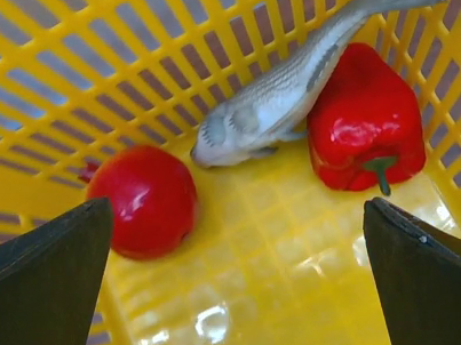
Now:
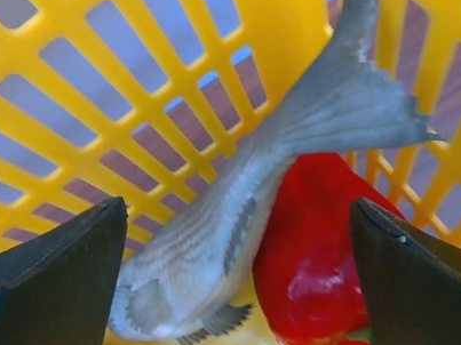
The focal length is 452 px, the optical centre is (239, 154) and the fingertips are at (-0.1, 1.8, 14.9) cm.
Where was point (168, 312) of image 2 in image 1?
[256, 125]
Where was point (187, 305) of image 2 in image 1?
[272, 118]
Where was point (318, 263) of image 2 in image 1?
[354, 114]
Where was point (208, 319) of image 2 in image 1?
[280, 137]
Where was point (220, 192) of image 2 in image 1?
[311, 44]
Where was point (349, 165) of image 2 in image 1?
[382, 58]
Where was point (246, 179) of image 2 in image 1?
[332, 34]
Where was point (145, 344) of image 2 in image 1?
[215, 174]
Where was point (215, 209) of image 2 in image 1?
[306, 55]
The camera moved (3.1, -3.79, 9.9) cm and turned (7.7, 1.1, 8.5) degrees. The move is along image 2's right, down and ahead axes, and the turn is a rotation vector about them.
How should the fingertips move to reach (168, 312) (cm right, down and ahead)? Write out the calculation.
Same point in image 1: (256, 125)
Lens distortion: small
Corrected for the turn = (256, 125) rotated by (-7.7, -1.1, -8.5) degrees = (247, 184)
Disparity in y = 184 - 312 = -128 px
Pixels from centre = 184 - 154 = 30 px
Depth = (focal length × move down - pixels from centre × move ahead) / disparity = (452 × (-3.79) - 30 × 9.9) / (-128) = (-1713.08 - 297) / (-128) = -2010.08 / (-128) = 15.7 cm
Right of the camera = (x - centre x) × depth / focal length = (168 - 239) × 15.7 / 452 = -2.5 cm
Down from the camera = (y - centre y) × depth / focal length = (312 - 154) × 15.7 / 452 = 5.5 cm
From the fingertips = (right, down, depth) - fingertips = (-2.5, 5.5, 15.7) - (-0.1, 1.8, 14.9) = (-2.4, 3.7, 0.8) cm
Is that point where the fingertips would close? no
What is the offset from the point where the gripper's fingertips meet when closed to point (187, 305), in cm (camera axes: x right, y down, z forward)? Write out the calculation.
Same point in image 1: (272, 118)
Lens distortion: small
Corrected for the turn = (272, 118) rotated by (-7.7, -1.1, -8.5) degrees = (262, 175)
Disparity in y = 175 - 305 = -130 px
Pixels from centre = 175 - 154 = 21 px
Depth = (focal length × move down - pixels from centre × move ahead) / disparity = (452 × (-3.79) - 21 × 9.9) / (-130) = (-1713.08 - 207.9) / (-130) = -1920.98 / (-130) = 14.8 cm
Right of the camera = (x - centre x) × depth / focal length = (187 - 239) × 14.8 / 452 = -1.7 cm
Down from the camera = (y - centre y) × depth / focal length = (305 - 154) × 14.8 / 452 = 4.9 cm
From the fingertips = (right, down, depth) - fingertips = (-1.7, 4.9, 14.8) - (-0.1, 1.8, 14.9) = (-1.6, 3.1, -0.1) cm
Is that point where the fingertips would close? no
